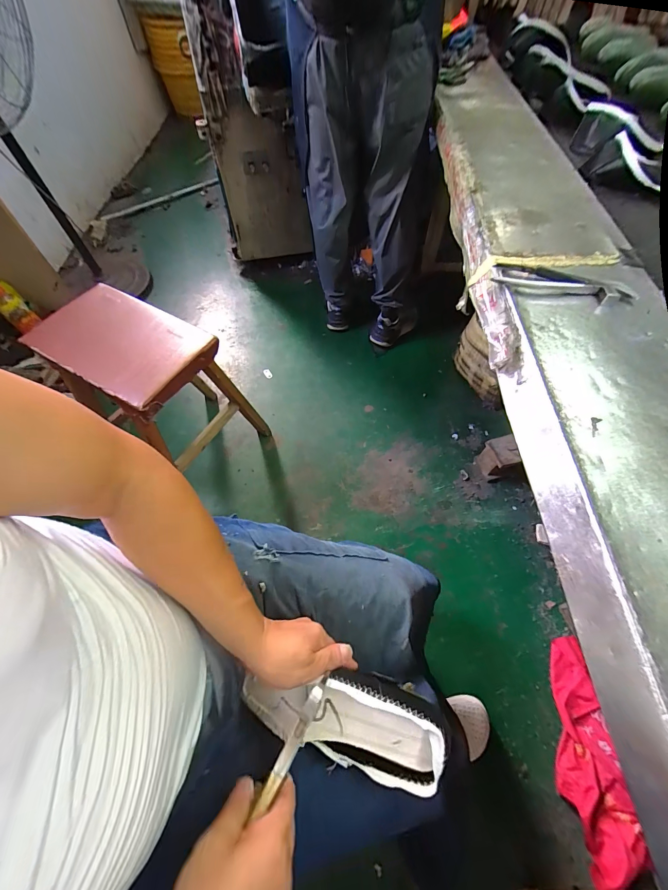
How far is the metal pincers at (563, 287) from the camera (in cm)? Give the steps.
Edge pixels: (491, 275), (635, 295)
True size ≈ 21.9 cm
Apparent size = √((635 − 491)² + (295 − 275)²) = 145 px
Focal length ≈ 330 px
Distance = focal length × true size ÷ apparent size = 330 × 21.9 ÷ 145 = 49.8 cm
